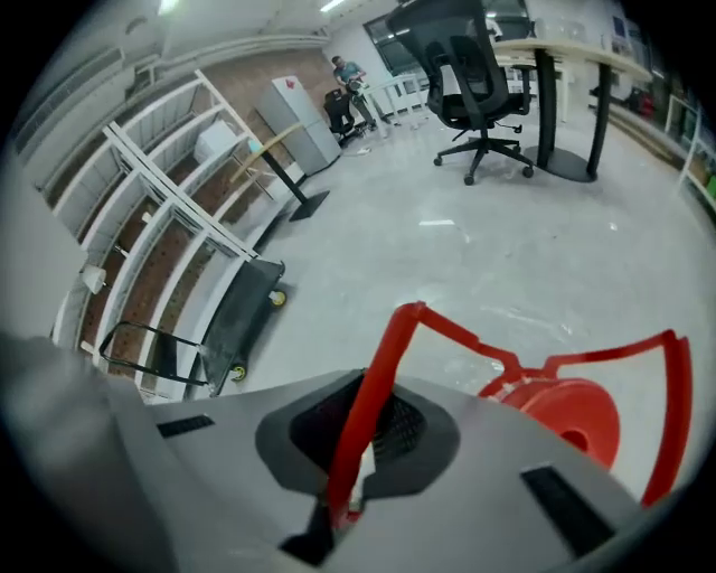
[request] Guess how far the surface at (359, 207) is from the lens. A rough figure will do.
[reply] 122 centimeters
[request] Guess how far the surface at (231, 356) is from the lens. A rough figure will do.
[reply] 76 centimeters
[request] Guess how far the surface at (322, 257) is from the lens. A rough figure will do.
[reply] 110 centimeters
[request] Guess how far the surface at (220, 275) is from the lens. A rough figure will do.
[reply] 157 centimeters
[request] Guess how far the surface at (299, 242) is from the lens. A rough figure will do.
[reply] 139 centimeters
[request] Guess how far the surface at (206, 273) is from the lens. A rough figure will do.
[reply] 165 centimeters
